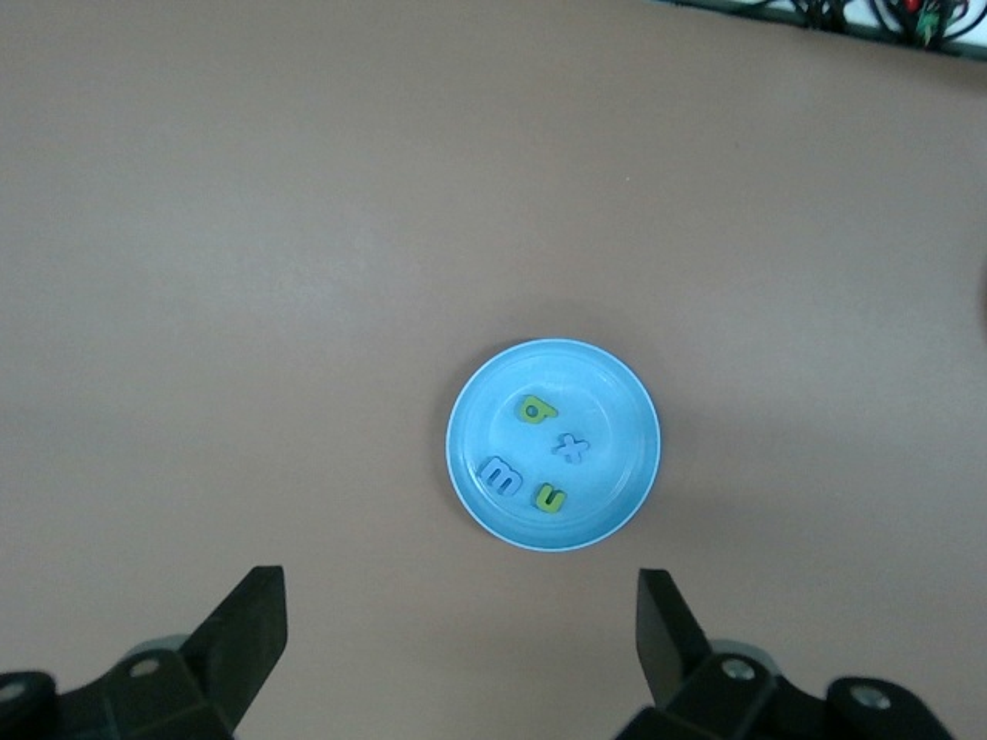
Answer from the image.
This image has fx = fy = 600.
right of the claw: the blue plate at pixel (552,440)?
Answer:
yes
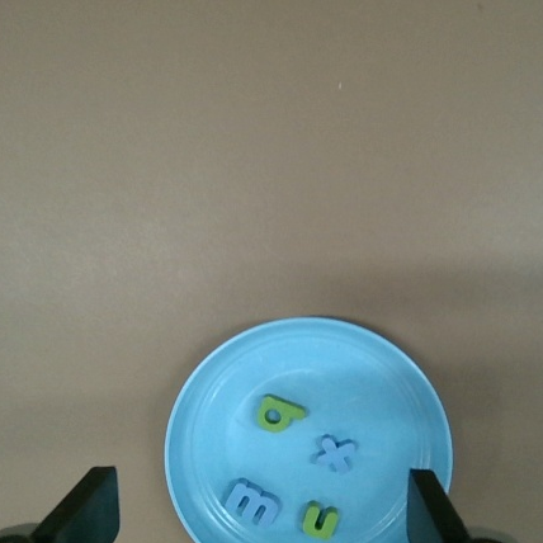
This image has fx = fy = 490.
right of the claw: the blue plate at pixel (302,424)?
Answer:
yes
